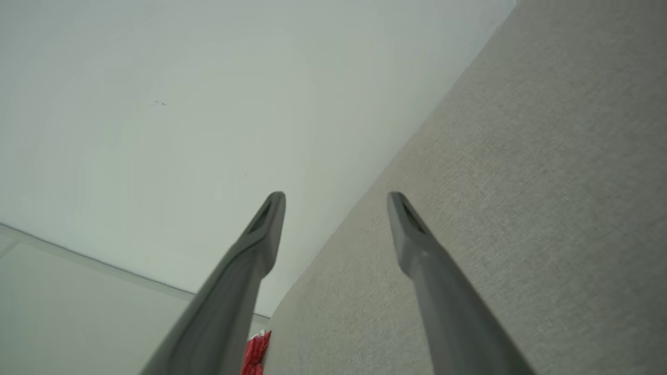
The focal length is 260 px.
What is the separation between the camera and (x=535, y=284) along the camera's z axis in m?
0.16

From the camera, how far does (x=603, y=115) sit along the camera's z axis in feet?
0.55

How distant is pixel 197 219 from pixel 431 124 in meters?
0.76

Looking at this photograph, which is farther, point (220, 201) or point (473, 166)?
point (220, 201)

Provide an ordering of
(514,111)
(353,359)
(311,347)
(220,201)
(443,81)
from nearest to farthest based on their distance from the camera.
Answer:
(514,111), (353,359), (311,347), (443,81), (220,201)

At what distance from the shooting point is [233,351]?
0.203 feet

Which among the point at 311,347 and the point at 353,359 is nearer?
the point at 353,359

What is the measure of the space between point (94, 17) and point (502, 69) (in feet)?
2.62

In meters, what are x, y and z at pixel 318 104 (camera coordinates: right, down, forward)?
(-0.036, -0.191, 0.596)

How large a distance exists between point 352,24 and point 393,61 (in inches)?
4.47

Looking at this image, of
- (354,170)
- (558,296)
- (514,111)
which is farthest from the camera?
(354,170)

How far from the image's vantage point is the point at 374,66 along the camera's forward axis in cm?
54.6

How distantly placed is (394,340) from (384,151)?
1.550 ft

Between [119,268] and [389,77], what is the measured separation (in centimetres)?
121.6

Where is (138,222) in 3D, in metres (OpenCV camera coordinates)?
(-0.658, 0.125, 0.840)

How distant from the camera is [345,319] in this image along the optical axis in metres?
0.34

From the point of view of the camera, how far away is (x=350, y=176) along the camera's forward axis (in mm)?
693

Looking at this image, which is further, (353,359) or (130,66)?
(130,66)

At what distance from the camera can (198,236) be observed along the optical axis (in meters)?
0.86

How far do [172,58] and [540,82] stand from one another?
680 mm

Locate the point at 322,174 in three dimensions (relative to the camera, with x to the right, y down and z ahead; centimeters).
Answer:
(-3.0, -3.1, 69.5)

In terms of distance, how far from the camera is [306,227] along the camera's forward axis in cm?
80.5

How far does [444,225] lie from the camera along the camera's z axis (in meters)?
0.26
